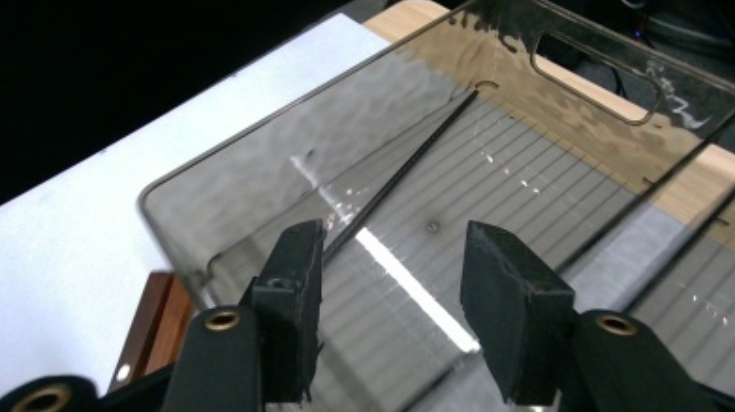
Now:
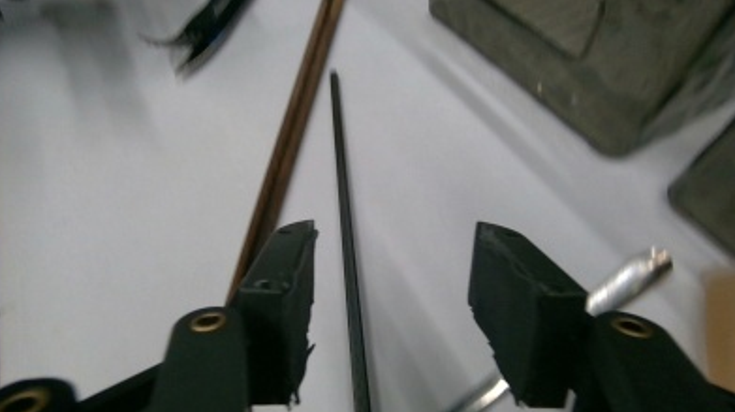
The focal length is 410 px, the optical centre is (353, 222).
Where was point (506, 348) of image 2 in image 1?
on the gripper
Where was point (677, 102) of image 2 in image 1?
out of view
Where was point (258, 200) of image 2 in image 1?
out of view
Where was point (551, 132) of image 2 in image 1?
out of view
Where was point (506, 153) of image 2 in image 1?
out of view
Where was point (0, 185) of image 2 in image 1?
out of view
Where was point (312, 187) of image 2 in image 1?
out of view
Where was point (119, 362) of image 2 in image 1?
out of view
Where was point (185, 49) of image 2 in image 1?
out of view
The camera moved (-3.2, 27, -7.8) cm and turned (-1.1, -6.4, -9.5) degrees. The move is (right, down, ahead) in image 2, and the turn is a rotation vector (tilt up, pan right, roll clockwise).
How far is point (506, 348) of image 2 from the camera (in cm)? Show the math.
Same point in image 1: it moves with the camera, so can't triangulate
Depth ≈ 7.8 cm
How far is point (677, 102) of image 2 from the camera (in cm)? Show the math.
Same point in image 1: out of view, so can't triangulate
Depth ≈ 15.8 cm
